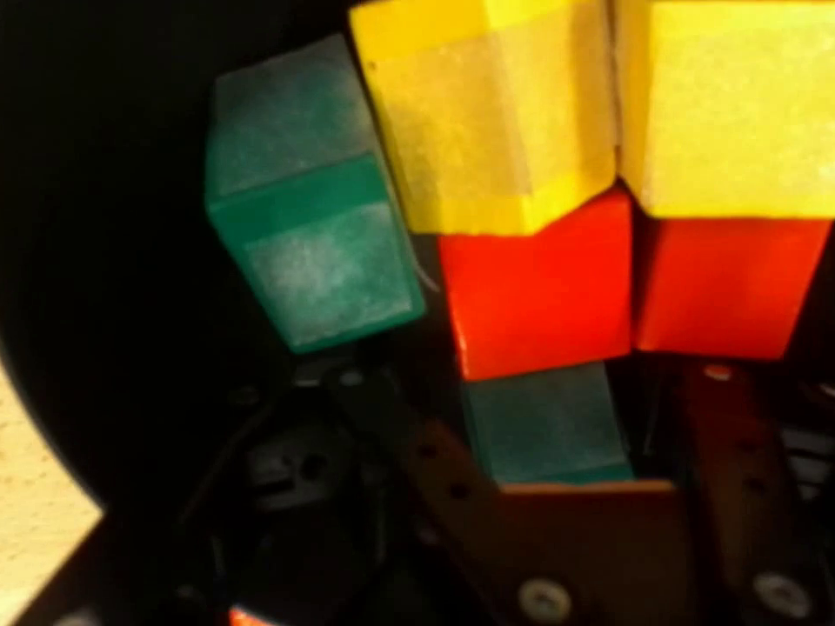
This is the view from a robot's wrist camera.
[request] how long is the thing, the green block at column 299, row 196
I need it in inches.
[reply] Around 2.0 inches.
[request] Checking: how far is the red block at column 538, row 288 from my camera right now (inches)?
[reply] Around 4.6 inches.
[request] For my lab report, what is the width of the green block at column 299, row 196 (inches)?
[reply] Around 1.1 inches.
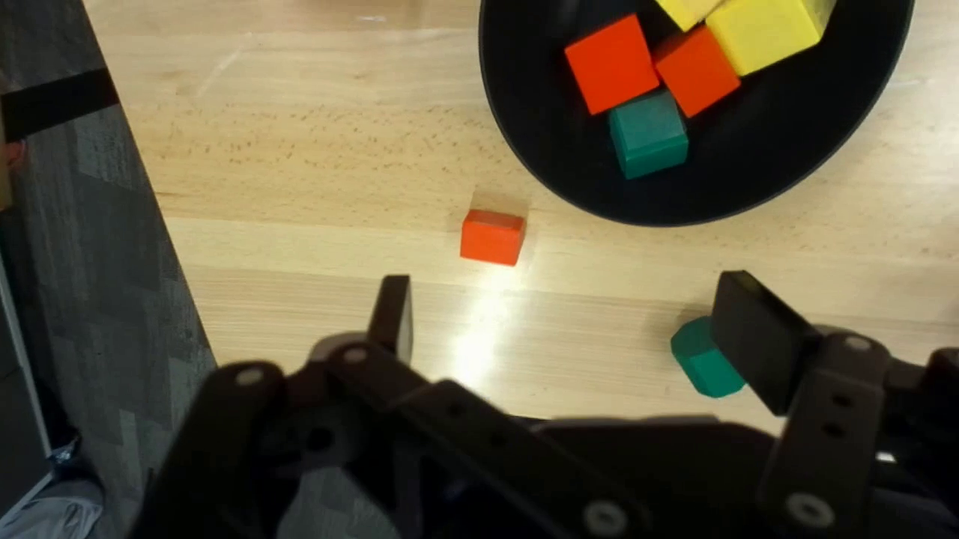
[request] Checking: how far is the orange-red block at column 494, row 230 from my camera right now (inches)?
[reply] Around 13.6 inches.
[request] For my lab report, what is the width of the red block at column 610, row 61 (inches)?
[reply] Around 1.4 inches.
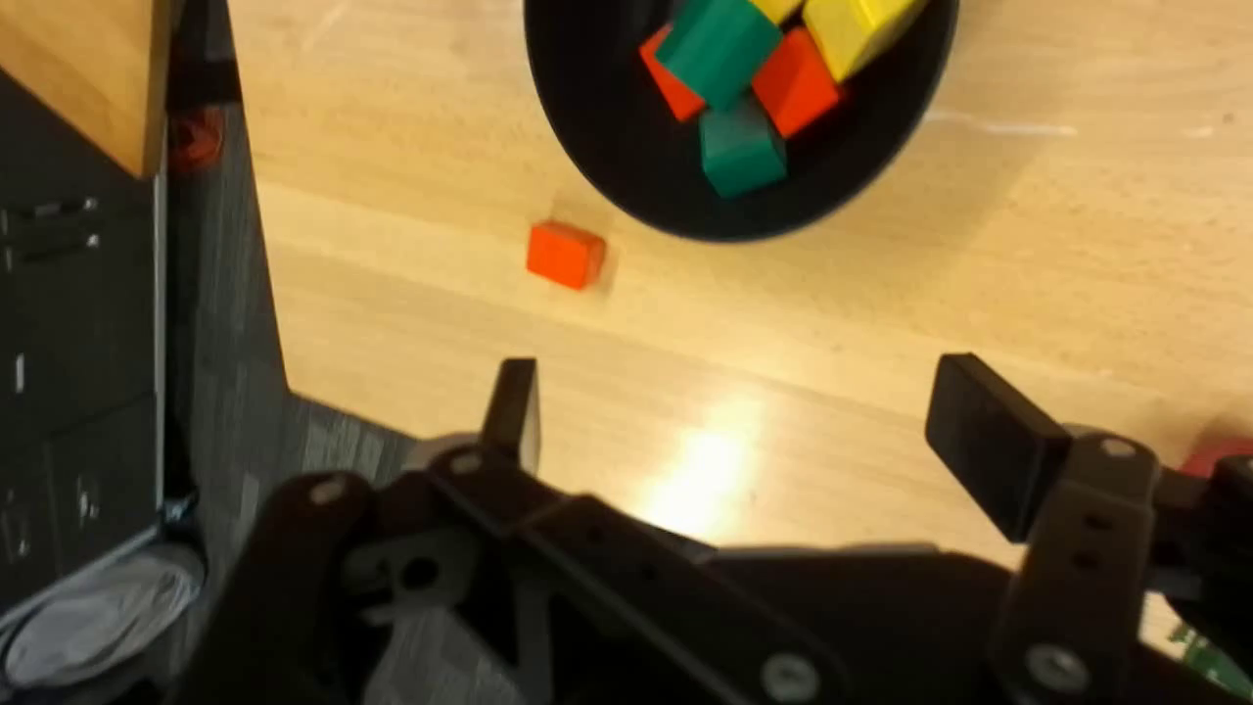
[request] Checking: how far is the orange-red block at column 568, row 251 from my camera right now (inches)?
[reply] Around 15.7 inches.
